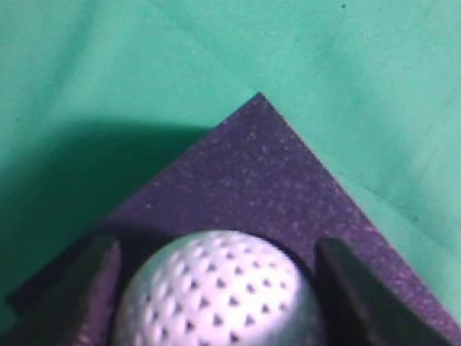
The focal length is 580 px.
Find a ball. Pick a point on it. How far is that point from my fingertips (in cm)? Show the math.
Where the fingertips would meet: at (214, 234), depth ≈ 12.1 cm
Ball: at (220, 324), depth ≈ 9.7 cm
Ahead = object depth - fingertip depth = 9.7 - 12.1 = -2.4 cm
Right of the fingertips ≈ 0.1 cm
Down from the fingertips ≈ 1.0 cm
Straight-line distance = sqrt(ahead^2 + right^2 + down^2) = sqrt((-2.4)^2 + 0.1^2 + 1.0^2) = 2.6 cm
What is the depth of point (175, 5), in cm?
24.8
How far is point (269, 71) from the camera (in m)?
0.240
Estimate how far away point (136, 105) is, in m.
0.241
